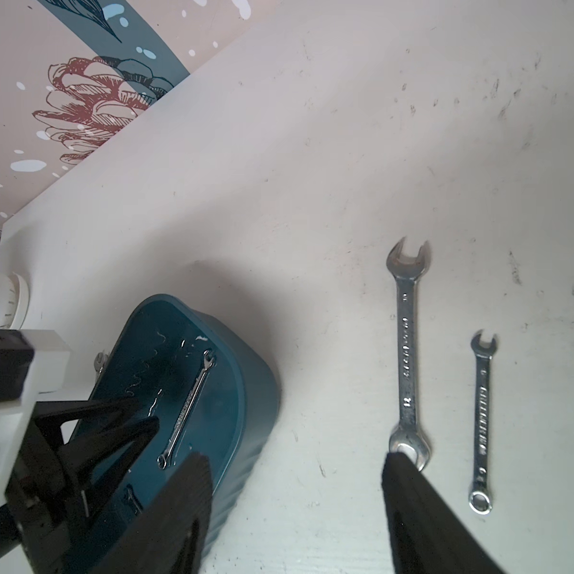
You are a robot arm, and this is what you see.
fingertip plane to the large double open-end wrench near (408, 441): 3.5 inches.
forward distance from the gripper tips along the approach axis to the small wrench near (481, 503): 2.2 inches.
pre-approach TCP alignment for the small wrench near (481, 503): 4.4 inches to the right, then 4.3 inches down.
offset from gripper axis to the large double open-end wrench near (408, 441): 3.0 inches to the right, then 3.9 inches down.
